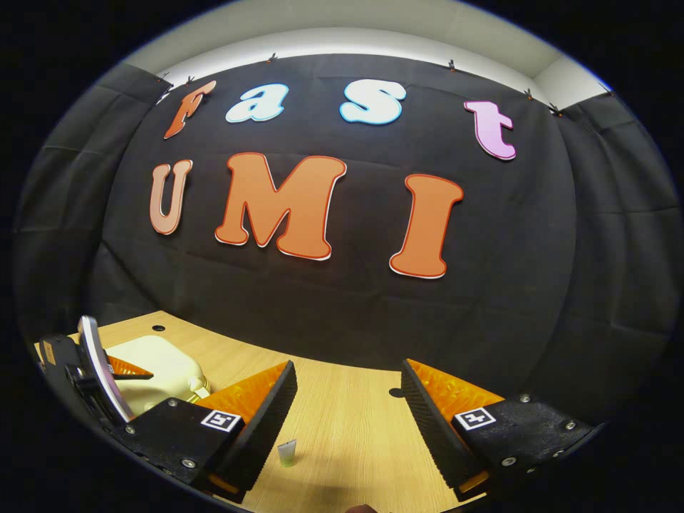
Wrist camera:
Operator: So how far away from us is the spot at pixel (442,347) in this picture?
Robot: 0.596 m
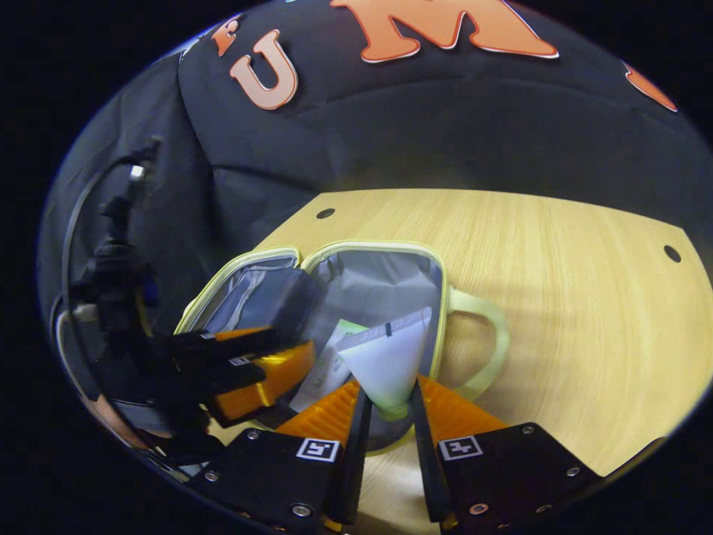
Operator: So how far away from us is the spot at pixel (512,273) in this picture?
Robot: 0.293 m
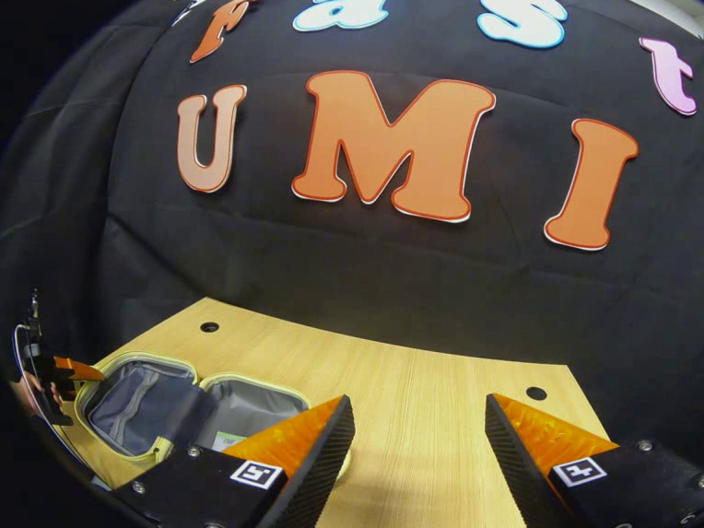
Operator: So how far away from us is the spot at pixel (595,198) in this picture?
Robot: 0.409 m
